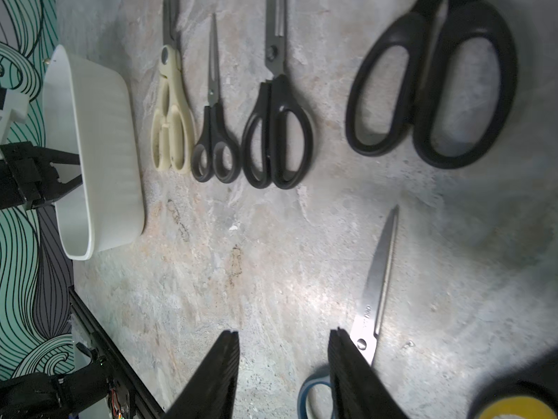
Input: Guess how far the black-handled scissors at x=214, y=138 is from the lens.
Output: Estimated at 0.209 m.
